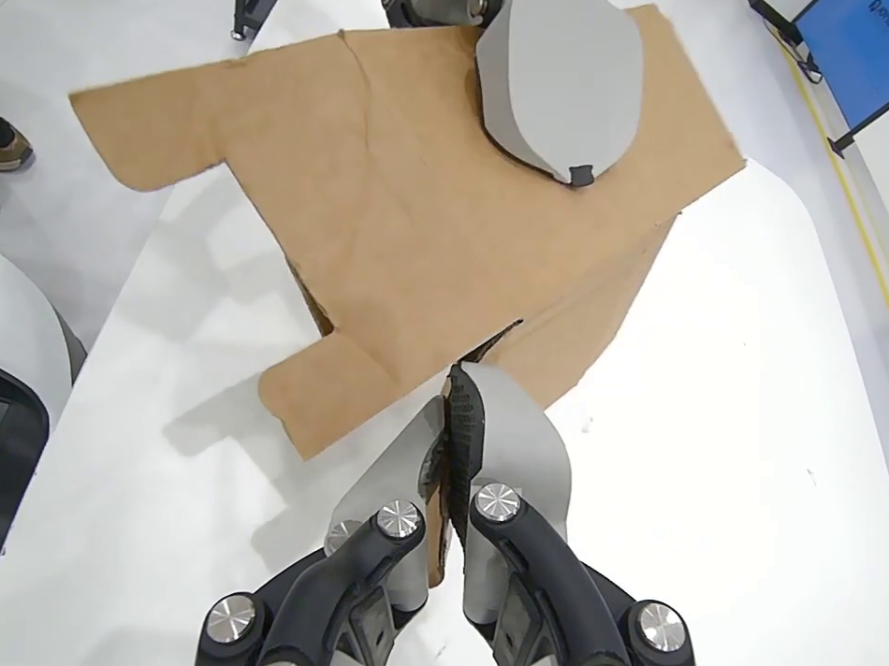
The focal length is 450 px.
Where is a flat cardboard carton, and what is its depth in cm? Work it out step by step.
Position in the image: (415, 217)
Edge pixels: (384, 29), (459, 355)
Apparent size = sqrt((459 - 384)**2 + (355 - 29)**2) = 335 px
True size ~ 9.3 cm
Distance = focal length * true size / apparent size = 450 * 9.3 / 335 = 12.5 cm
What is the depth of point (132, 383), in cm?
18.2
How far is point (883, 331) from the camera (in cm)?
201.9
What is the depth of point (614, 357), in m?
0.288
